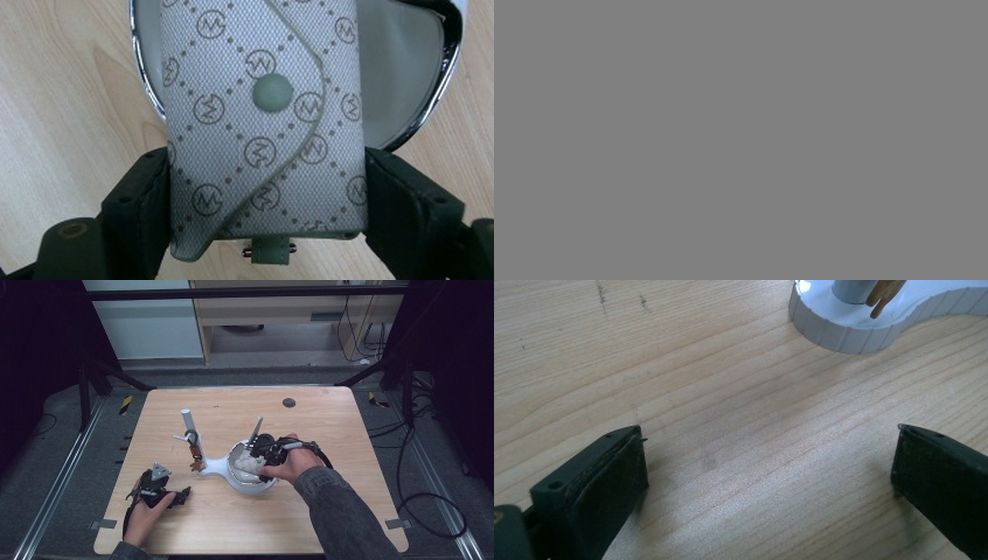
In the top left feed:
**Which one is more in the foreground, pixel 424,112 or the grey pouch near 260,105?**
the grey pouch near 260,105

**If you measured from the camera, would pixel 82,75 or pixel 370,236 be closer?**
pixel 370,236

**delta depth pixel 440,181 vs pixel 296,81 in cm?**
around 15 centimetres

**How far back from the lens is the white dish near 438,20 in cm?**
around 10 centimetres

